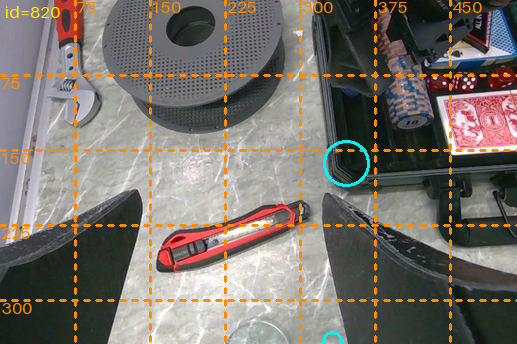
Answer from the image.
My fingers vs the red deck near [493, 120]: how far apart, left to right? 10 inches to the right.
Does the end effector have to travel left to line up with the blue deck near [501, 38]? No.
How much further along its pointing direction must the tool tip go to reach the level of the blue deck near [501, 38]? 10 inches.
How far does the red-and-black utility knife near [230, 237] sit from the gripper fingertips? 8 inches.
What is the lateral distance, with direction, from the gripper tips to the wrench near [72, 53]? 9 inches to the left.
